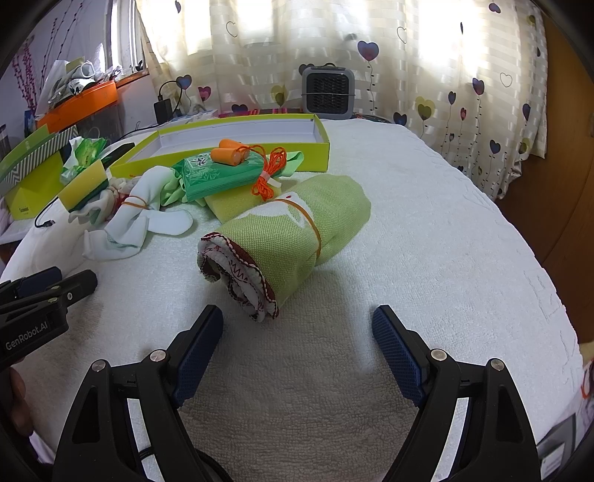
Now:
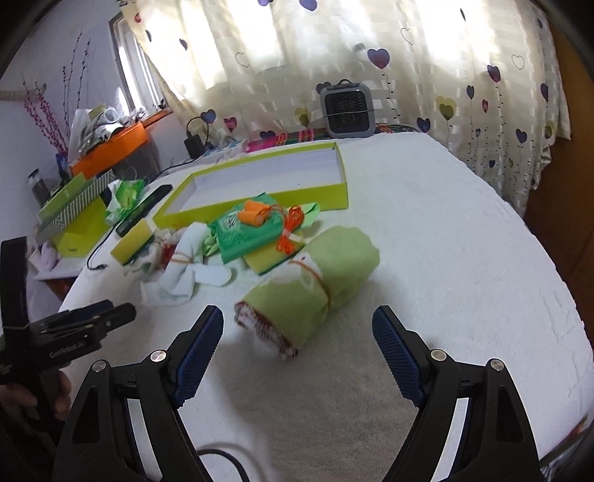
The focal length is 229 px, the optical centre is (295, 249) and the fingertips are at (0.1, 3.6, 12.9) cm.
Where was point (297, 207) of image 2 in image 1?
[281, 150]
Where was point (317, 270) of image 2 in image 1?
[306, 209]
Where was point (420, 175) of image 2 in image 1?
[398, 156]
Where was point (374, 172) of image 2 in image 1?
[352, 147]
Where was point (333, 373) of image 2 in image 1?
[323, 341]
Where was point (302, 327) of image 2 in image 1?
[287, 275]
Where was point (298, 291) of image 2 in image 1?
[287, 227]
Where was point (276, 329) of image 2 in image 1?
[258, 269]
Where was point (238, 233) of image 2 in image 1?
[208, 170]
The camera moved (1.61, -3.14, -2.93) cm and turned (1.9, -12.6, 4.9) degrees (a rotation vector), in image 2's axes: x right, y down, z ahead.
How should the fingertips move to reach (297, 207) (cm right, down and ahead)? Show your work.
Match in image 1: (281, 150)
Lens distortion: too large to triangulate
Depth ≈ 18.5 cm
Right of the camera = (x − centre x) × depth ÷ focal length = (297 − 295) × 18.5 ÷ 229 = 0.2 cm
Down from the camera = (y − centre y) × depth ÷ focal length = (207 − 249) × 18.5 ÷ 229 = -3.4 cm
Offset = (right, down, depth) − fingertips = (0.2, -3.4, 18.5) − (0.1, 3.6, 12.9) = (0.1, -7.0, 5.6) cm
Would the fingertips close on that exact spot? no
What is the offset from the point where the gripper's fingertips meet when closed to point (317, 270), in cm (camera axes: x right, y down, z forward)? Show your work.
Match in image 1: (306, 209)
Lens distortion: small
With the camera's turn undone = (306, 209) rotated by (-1.9, 12.6, -4.9) degrees = (354, 213)
Disparity in y = 213 − 270 = -57 px
Pixels from centre = 213 − 249 = -36 px
Depth = (focal length × move down − pixels from centre × move ahead) ÷ disparity = (229 × (-3.14) − (-36) × (-2.93)) ÷ (-57) = (-719.06 − 105.48) ÷ (-57) = -824.54 ÷ (-57) = 14.5 cm
Right of the camera = (x − centre x) × depth ÷ focal length = (317 − 295) × 14.5 ÷ 229 = 1.4 cm
Down from the camera = (y − centre y) × depth ÷ focal length = (270 − 249) × 14.5 ÷ 229 = 1.3 cm
Offset = (right, down, depth) − fingertips = (1.4, 1.3, 14.5) − (0.1, 3.6, 12.9) = (1.3, -2.3, 1.6) cm
Would the fingertips close on that exact spot? no
